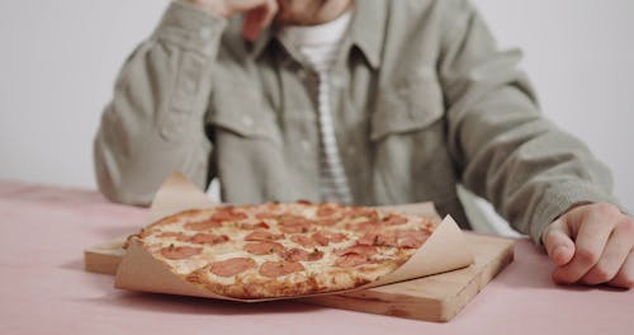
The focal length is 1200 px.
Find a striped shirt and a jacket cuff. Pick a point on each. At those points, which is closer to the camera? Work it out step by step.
Striped shirt: pixel (322, 64), depth ~ 187.3 cm
Jacket cuff: pixel (563, 203), depth ~ 134.7 cm
Comparison: 134.7 < 187.3
Answer: jacket cuff
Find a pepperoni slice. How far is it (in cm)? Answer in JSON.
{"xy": [232, 267], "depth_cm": 117.9}
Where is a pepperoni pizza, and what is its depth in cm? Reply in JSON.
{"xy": [284, 248], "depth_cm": 125.9}
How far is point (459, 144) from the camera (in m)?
1.798
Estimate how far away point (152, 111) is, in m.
1.809
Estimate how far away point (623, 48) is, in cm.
230.1
